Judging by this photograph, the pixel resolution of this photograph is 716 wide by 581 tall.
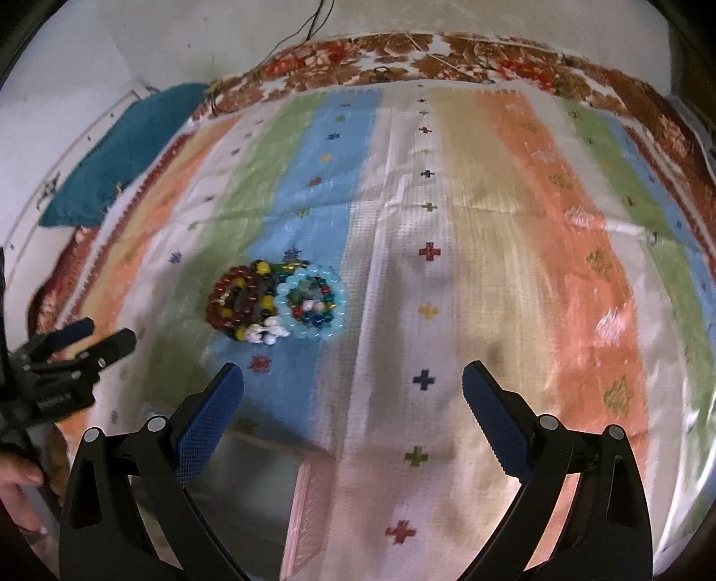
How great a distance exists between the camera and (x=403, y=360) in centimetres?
20.4

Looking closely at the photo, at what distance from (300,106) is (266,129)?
0.10 metres

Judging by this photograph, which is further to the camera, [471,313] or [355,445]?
[471,313]

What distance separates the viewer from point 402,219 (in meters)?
0.27

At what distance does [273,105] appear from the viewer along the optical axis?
1.713 feet

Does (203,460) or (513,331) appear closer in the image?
(203,460)

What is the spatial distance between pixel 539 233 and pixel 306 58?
2.734 feet

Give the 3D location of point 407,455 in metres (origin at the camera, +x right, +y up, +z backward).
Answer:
(0.035, -0.114, -0.166)

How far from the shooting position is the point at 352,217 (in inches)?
11.29

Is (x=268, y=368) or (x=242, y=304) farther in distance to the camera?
(x=242, y=304)

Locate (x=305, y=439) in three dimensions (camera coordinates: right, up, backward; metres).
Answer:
(-0.040, -0.115, -0.190)

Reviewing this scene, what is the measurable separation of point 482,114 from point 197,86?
0.91 meters

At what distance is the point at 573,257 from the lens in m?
0.21

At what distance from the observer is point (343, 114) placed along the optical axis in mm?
420

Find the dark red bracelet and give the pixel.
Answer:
[228, 297]

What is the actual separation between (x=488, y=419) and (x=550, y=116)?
22.17 inches

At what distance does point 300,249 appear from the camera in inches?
11.24

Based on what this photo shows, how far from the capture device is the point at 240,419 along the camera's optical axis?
20.5 centimetres
